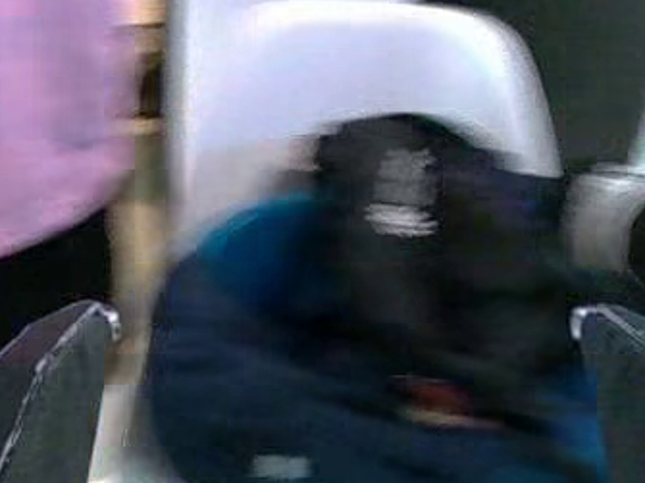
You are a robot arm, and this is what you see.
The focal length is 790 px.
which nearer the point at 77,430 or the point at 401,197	point at 77,430
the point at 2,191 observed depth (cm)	42.1
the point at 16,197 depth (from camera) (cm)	42.9
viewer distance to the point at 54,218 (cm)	45.9
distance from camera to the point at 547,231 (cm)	46.0
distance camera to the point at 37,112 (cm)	41.8
